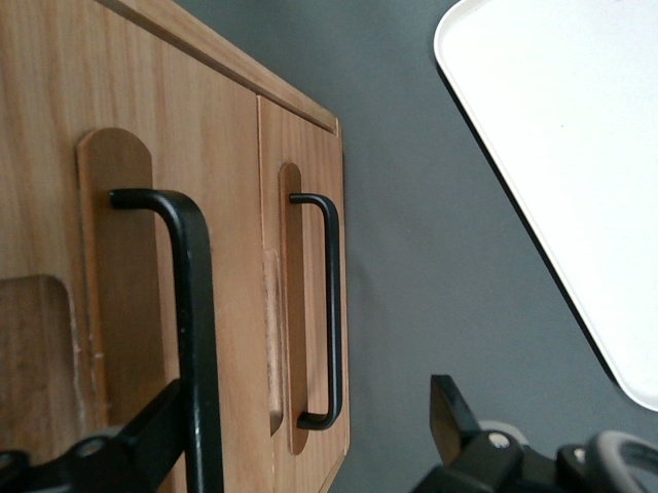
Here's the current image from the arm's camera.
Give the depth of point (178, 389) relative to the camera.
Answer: 12.9 centimetres.
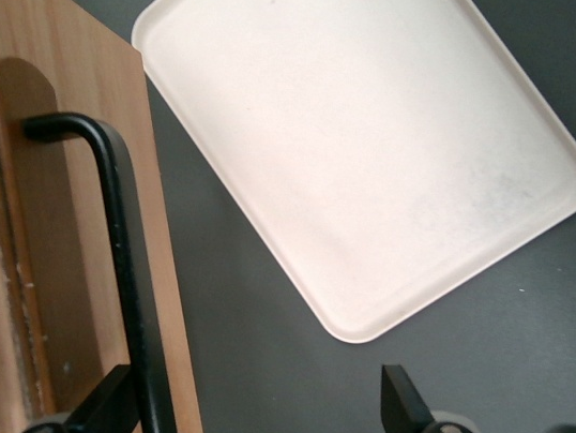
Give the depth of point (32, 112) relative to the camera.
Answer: 15.1 centimetres.
